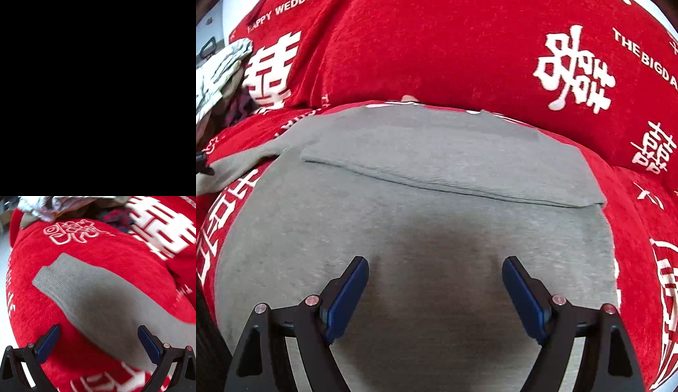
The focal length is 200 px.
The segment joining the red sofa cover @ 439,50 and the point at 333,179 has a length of 12.0 inches.
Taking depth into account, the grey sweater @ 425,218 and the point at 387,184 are 2.2 inches apart.
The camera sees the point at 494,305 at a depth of 4.4 inches.
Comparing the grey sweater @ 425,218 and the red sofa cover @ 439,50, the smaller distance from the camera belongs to the grey sweater.
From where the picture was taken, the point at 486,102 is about 14.3 inches away.
